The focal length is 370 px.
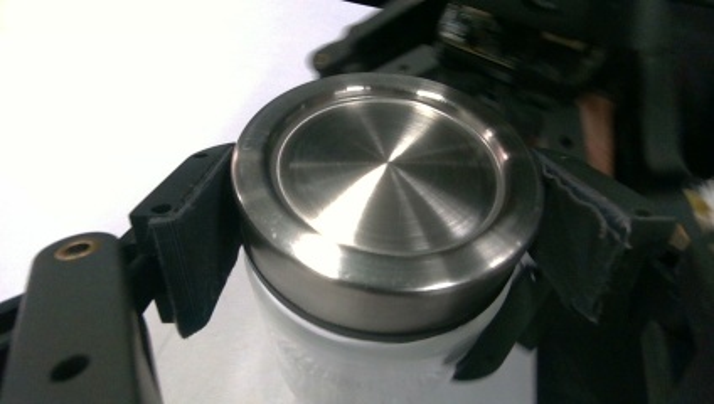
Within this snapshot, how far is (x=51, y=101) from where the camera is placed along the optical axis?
0.303m

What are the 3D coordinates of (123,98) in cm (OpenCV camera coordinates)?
(-20.0, -8.9, 31.0)

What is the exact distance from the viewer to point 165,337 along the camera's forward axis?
202 mm

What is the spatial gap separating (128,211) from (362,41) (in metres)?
0.205

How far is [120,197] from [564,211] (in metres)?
0.272

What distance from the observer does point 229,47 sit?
365 millimetres

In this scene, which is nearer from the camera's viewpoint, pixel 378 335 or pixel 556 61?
pixel 378 335

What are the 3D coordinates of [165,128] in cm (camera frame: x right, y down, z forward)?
(-15.4, -5.9, 29.3)

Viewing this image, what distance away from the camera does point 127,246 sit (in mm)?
71

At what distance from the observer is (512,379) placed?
0.203 meters

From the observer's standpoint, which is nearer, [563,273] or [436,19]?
[563,273]

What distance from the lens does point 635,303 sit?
0.071 metres

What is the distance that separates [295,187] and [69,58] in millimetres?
383

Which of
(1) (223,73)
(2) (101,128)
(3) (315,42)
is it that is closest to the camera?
(2) (101,128)

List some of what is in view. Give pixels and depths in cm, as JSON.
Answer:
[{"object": "steel lid", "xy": [388, 197], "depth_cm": 8.1}]

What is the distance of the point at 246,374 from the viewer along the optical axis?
0.194 m

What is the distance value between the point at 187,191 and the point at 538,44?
0.103 m

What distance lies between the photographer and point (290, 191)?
8.1 cm
